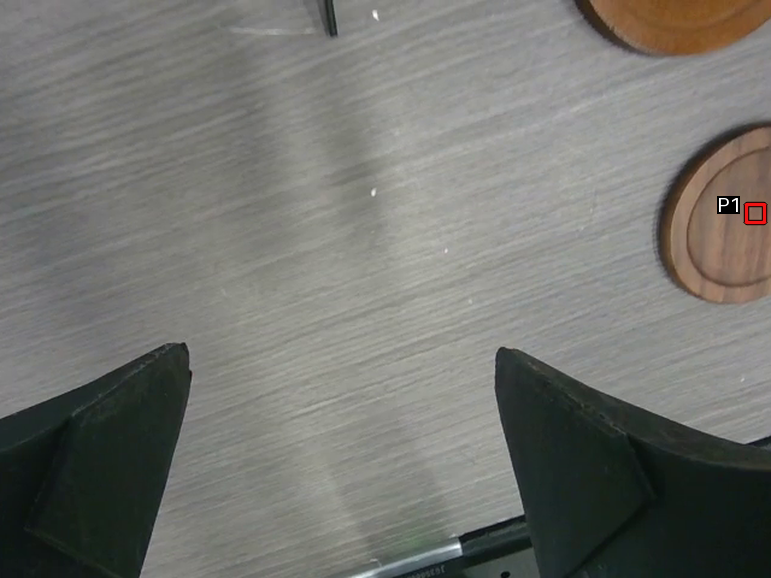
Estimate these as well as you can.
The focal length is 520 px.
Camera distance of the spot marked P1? roughly 252mm
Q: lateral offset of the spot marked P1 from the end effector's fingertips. right by 202mm
